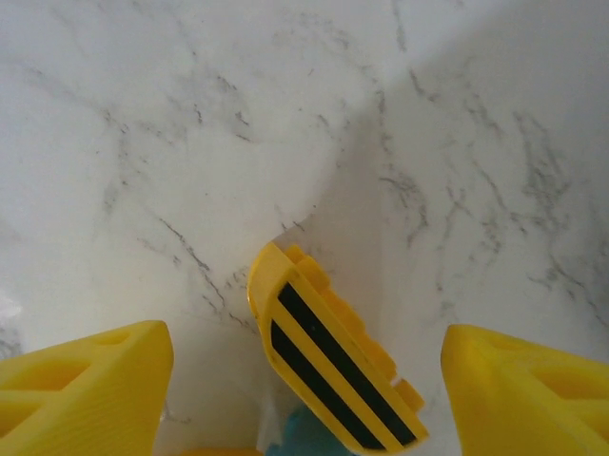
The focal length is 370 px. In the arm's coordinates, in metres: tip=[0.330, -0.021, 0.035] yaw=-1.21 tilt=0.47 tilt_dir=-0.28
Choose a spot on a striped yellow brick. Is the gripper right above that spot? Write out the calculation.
Striped yellow brick: at (328, 370)
Spot straight below the gripper: (306, 342)
Error right in the picture: about 0.004 m
Error up in the picture: about -0.005 m
Picture right, in the arm's axes = (cos(yaw), sin(yaw)) = (cos(-1.21), sin(-1.21)) = (0.353, -0.936)
Picture up, in the arm's axes = (-sin(yaw), cos(yaw)) = (0.936, 0.353)
Move = error right * picture right + error up * picture up = 0.004 * (0.353, -0.936) + (-0.005) * (0.936, 0.353) = (-0.003, -0.006) m
New position = tip + move = (0.330, -0.021) + (-0.003, -0.006) = (0.327, -0.027) m
Distance to move = sqrt((-0.003)^2 + (-0.006)^2) = 0.007 m
Lined up (within 0.02 m)? 0.007 < 0.02, so yes
